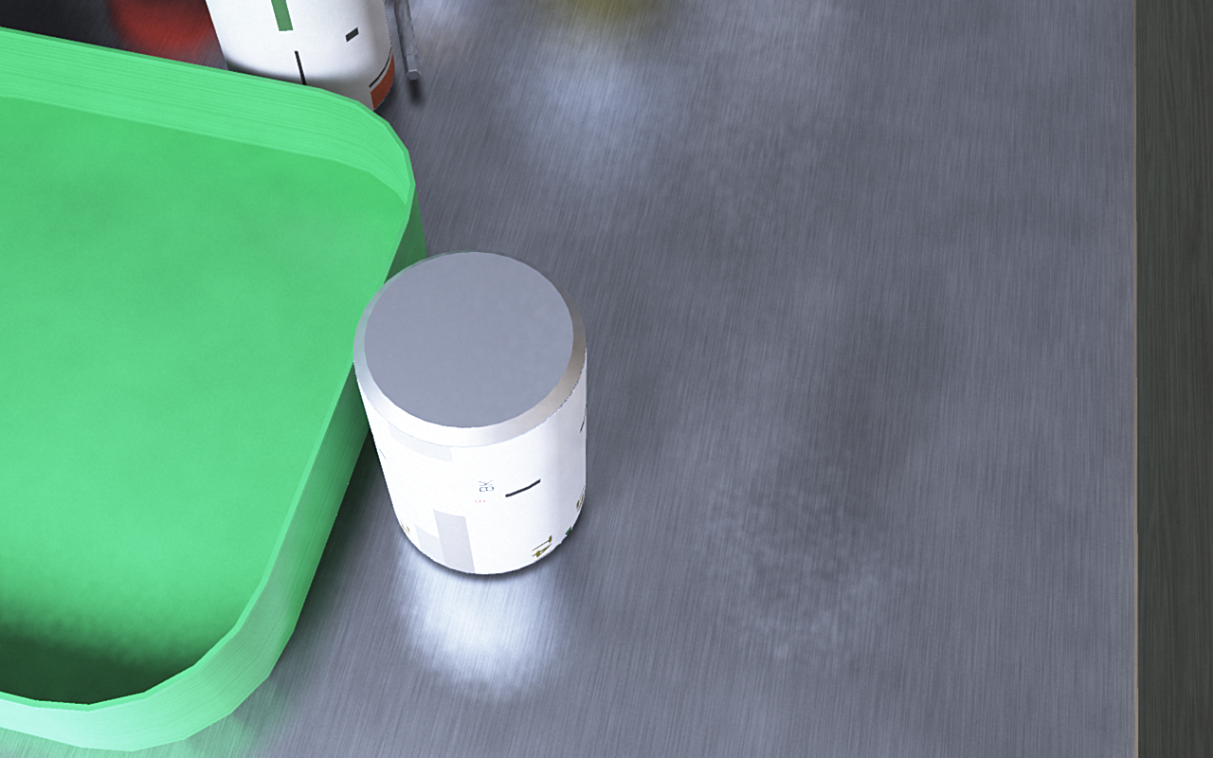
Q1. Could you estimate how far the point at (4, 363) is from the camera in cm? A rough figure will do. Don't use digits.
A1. fifty-three centimetres

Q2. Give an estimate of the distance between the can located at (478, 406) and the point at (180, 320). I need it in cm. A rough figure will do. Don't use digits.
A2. twenty centimetres

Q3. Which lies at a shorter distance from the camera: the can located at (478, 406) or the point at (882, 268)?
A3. the can located at (478, 406)

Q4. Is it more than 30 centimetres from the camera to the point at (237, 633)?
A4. yes

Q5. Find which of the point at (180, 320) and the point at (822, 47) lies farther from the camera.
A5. the point at (822, 47)

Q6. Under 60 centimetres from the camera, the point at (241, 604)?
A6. yes

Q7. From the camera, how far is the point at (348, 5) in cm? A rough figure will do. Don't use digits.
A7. fifty-five centimetres

